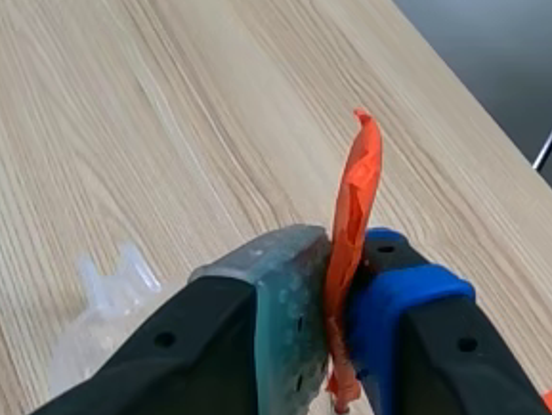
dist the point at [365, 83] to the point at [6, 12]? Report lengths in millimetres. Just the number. 284
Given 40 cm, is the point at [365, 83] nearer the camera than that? no
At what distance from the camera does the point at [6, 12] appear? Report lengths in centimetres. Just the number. 62.8
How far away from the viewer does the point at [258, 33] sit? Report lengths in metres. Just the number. 0.655
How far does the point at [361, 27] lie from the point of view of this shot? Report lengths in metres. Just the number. 0.680
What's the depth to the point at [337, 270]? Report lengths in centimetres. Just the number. 11.8
